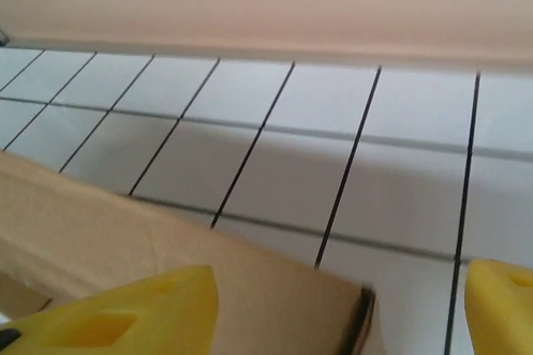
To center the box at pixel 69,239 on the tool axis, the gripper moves 4.3 inches left and 1.8 inches down.
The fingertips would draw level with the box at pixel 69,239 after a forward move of 2.6 inches.
